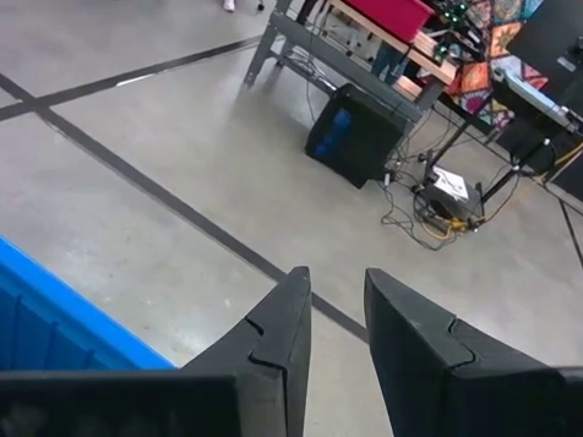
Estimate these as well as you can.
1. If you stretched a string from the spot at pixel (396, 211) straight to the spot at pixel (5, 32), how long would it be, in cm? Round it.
263 centimetres
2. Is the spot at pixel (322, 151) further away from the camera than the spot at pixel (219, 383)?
yes
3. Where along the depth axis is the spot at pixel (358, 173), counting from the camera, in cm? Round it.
272 centimetres
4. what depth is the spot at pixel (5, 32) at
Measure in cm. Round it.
233 centimetres
